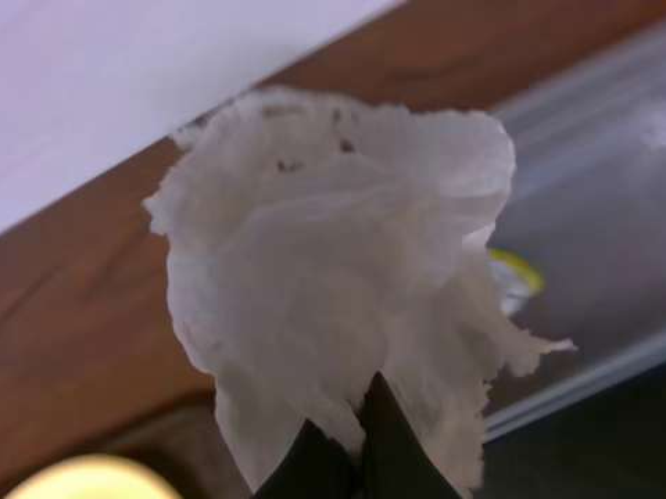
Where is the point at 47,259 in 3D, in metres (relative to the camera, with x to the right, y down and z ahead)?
(-0.245, 0.009, 0.393)

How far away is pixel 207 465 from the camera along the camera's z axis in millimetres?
297

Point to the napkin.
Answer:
(339, 277)

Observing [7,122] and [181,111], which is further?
[181,111]

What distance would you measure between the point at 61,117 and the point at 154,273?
0.139 metres

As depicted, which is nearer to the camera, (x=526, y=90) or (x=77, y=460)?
(x=77, y=460)

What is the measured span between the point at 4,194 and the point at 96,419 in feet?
0.671

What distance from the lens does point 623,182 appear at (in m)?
0.296

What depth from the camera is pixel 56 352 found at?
1.175 feet

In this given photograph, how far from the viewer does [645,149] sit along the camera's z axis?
0.978 ft

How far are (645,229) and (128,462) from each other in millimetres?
367

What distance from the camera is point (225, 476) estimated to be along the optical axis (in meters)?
0.292

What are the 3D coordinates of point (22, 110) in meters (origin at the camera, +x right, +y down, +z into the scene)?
(-0.226, -0.102, 0.332)

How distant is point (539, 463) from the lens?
253 mm

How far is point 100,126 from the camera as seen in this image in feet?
1.223

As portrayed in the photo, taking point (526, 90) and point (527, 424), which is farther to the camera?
point (526, 90)

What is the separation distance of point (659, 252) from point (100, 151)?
43.2 cm

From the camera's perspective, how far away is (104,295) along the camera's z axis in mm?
367
